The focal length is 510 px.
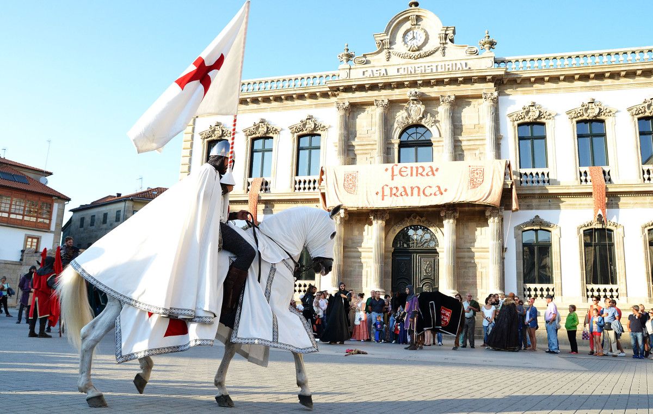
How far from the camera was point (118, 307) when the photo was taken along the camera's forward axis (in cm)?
474

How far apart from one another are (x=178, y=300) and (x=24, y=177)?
47.1 metres

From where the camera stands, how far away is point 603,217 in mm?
19906

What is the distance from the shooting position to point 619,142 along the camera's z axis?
67.9 feet

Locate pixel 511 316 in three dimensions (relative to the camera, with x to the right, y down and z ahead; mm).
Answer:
(5443, 3221, 15062)

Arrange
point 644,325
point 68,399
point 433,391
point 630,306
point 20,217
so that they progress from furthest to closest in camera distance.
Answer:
point 20,217
point 630,306
point 644,325
point 433,391
point 68,399

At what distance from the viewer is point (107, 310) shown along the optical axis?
475 cm

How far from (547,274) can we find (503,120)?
21.8 ft

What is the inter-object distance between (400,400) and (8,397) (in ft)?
13.0

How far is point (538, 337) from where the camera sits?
760 inches

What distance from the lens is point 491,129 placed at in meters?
21.5

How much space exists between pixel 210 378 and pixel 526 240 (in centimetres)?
1686

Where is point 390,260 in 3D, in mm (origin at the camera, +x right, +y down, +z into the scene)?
(2728, 2263, 21875)

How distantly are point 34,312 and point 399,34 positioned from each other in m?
18.6

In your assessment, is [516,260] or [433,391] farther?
[516,260]

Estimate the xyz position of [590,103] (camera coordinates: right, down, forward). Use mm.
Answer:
(10868, -4242, 21094)

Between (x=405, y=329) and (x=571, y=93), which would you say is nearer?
(x=405, y=329)

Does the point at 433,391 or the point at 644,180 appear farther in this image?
the point at 644,180

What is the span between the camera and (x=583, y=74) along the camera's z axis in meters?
21.1

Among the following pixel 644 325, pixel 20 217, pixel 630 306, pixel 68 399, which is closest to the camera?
pixel 68 399

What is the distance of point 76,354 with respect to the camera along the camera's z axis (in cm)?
898

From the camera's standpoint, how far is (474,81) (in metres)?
22.0

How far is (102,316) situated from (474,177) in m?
17.4
